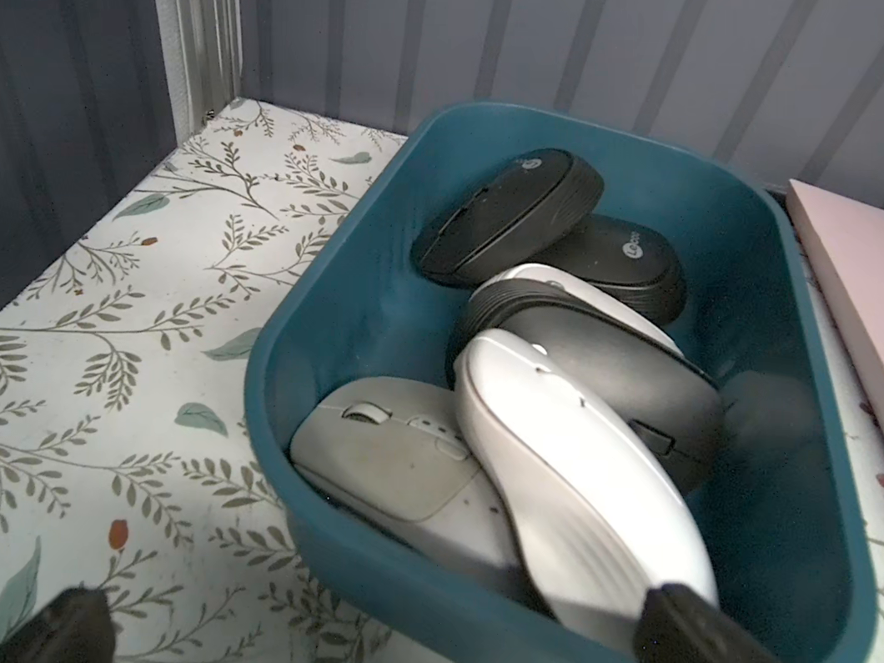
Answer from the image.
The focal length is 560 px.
distance gripper fingertips→the storage box at (781,332)? Use inches. Just the number.
7.5
Is the target, the white mouse at (581,472), left or right of where the fingers are?
right
Range to the white mouse at (581,472)? Use inches. Just the number.
5.6
